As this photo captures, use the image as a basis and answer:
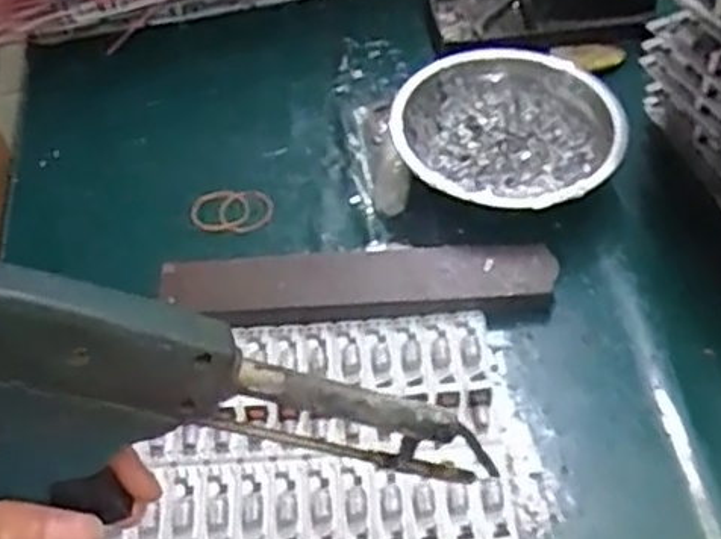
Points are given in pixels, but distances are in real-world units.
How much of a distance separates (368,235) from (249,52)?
20.1cm

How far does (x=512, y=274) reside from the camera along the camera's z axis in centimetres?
45.0

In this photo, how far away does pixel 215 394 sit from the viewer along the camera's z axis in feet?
0.947

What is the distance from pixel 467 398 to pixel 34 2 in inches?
15.91

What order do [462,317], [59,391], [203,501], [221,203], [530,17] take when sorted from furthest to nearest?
[530,17]
[221,203]
[462,317]
[203,501]
[59,391]

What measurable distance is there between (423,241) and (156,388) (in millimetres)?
231

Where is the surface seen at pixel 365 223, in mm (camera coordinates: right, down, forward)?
(3, -26, 498)

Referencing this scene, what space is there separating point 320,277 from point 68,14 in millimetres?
286

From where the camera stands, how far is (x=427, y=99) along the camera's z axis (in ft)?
1.727

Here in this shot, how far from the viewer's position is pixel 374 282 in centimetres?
46.4

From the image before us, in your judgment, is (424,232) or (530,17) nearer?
(424,232)

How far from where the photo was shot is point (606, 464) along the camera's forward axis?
1.307 feet

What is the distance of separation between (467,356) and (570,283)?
0.237 feet

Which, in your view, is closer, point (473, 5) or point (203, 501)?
point (203, 501)

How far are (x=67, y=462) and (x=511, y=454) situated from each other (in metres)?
0.201

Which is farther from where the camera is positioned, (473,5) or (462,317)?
(473,5)

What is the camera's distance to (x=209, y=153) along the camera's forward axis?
558 millimetres

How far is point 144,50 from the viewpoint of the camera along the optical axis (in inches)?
24.87

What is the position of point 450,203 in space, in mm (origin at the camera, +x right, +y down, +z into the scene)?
(50, -36, 487)

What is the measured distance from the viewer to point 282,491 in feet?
1.310

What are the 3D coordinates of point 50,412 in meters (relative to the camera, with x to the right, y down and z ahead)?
(-0.096, 0.044, 0.279)

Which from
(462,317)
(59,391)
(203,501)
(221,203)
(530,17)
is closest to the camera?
(59,391)

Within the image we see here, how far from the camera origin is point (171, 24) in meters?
0.630
